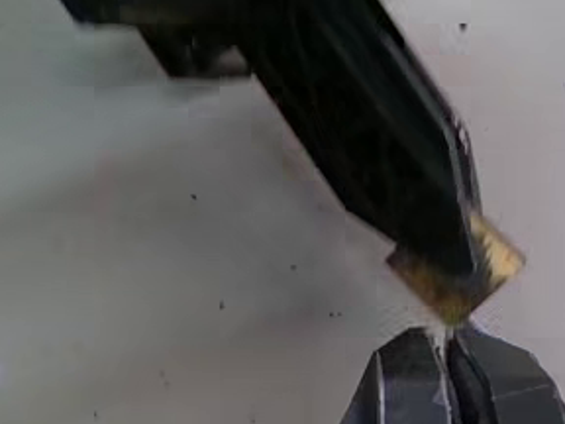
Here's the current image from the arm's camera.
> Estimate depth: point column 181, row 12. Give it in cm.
16.3 centimeters
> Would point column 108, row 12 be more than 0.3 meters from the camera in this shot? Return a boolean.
false
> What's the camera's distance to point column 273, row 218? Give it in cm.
18.9 centimeters
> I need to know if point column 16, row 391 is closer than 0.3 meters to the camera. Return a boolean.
true
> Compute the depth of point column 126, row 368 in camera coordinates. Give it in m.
0.162 meters
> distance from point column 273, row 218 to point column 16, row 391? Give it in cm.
7.0 centimeters
